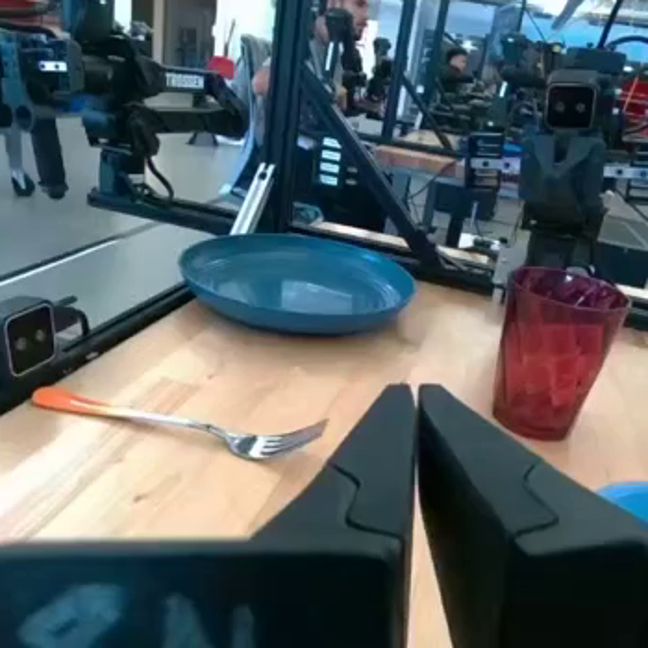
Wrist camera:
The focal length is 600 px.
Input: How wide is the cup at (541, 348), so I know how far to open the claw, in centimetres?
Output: 7.2 cm
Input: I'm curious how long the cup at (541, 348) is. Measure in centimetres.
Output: 13.2 cm
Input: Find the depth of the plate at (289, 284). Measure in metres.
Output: 0.675 m
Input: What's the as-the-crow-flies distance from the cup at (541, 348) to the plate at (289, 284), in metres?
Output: 0.328 m
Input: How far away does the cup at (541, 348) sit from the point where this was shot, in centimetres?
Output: 43.2 cm
